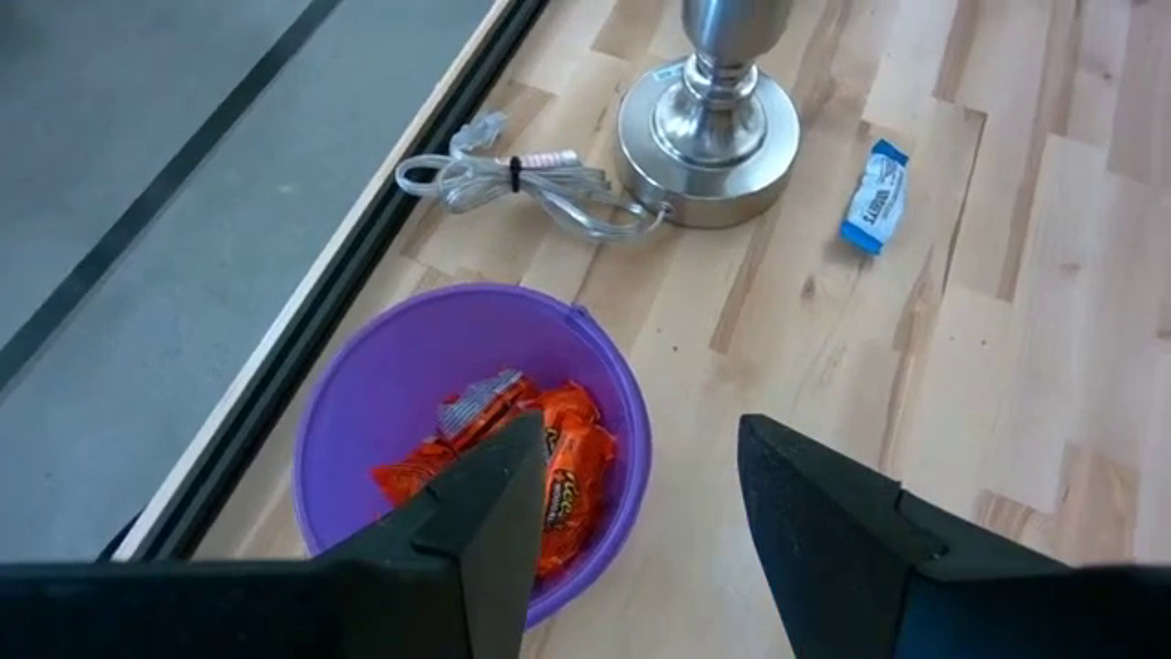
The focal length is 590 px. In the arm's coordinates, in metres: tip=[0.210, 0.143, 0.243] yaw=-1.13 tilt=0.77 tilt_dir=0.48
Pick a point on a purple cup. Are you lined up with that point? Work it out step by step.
Purple cup: pixel (472, 330)
Going straight down, the gripper lands at: (634, 525)
Gap right in the image ≈ -0.078 m
Gap up in the image ≈ 0.098 m
Image right, in the arm's axes = (cos(yaw), sin(yaw)) = (cos(-1.13), sin(-1.13)) = (0.427, -0.904)
Image up, in the arm's axes = (-sin(yaw), cos(yaw)) = (0.904, 0.427)
Move = gap right · image right + gap up · image up = -0.078 · (0.427, -0.904) + 0.098 · (0.904, 0.427) = (0.055, 0.112) m
New position = tip + move = (0.210, 0.143) + (0.055, 0.112) = (0.265, 0.255) m
Length of the move = √(0.055² + 0.112²) = 0.125 m
Lined up (within 0.02 m)? 0.125 ≥ 0.02, so no
